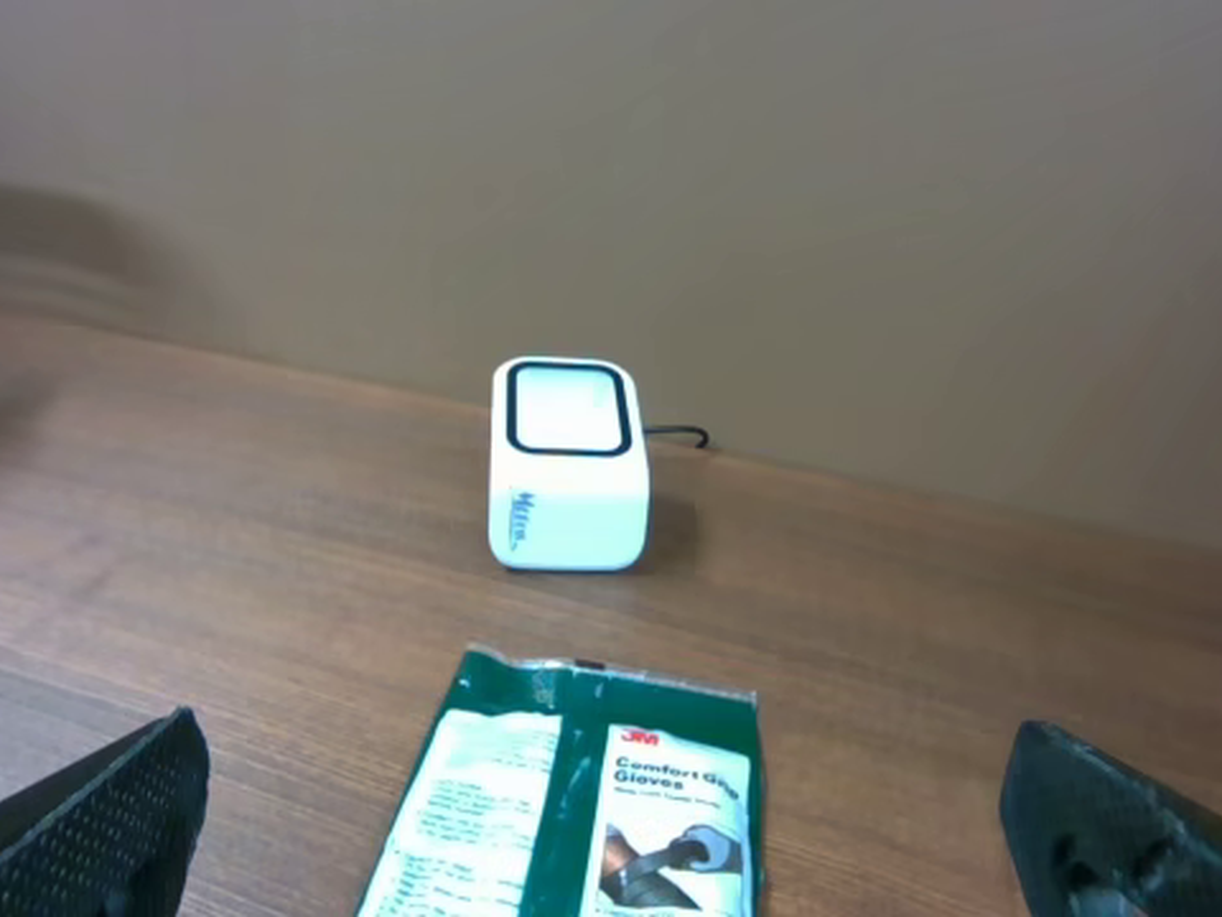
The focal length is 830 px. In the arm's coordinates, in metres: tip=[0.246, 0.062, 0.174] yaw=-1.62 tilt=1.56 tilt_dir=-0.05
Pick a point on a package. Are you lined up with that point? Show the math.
Package: at (581, 798)
Going straight down, the gripper lands: below the image
Offset right in the image ≈ 0.007 m
Offset up in the image ≈ 0.155 m
Image right, in the arm's axes = (cos(yaw), sin(yaw)) = (cos(-1.62), sin(-1.62)) = (-0.049, -0.999)
Image up, in the arm's axes = (-sin(yaw), cos(yaw)) = (0.999, -0.049)
Move = offset right × image right + offset up × image up = 0.007 × (-0.049, -0.999) + 0.155 × (0.999, -0.049) = (0.155, -0.015) m
Goal = tip + move = (0.246, 0.062) + (0.155, -0.015) = (0.401, 0.047) m
Length of the move = √(0.155² + (-0.015)²) = 0.156 m
Lined up (within 0.02 m)? 0.156 ≥ 0.02, so no
